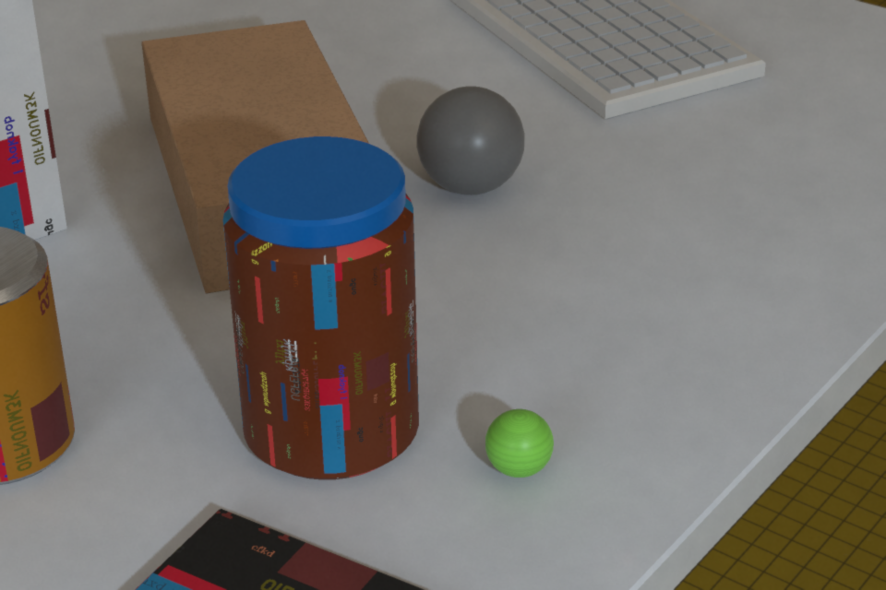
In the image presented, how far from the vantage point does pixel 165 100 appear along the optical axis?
1087 mm

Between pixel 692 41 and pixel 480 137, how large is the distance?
0.26m

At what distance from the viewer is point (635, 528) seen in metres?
0.84

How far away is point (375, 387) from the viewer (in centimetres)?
84.3

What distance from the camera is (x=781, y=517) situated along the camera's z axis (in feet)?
7.39

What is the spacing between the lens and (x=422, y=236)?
106.2 cm

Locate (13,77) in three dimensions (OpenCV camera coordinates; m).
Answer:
(-0.244, -0.123, 1.005)

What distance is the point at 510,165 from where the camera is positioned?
1075 millimetres

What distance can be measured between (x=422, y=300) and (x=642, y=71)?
292 mm

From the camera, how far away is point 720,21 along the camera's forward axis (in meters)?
1.31

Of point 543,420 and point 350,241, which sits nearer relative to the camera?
point 350,241

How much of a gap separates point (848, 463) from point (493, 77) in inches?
49.98

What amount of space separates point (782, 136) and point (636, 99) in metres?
0.10

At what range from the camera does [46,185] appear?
1.05 metres

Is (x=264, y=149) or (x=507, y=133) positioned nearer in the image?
(x=264, y=149)

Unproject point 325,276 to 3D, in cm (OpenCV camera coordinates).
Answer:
(-5.3, -0.9, 79.9)

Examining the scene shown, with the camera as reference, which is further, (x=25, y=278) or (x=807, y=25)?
(x=807, y=25)

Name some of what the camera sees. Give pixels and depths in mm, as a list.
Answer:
- jar (323, 305): 808 mm
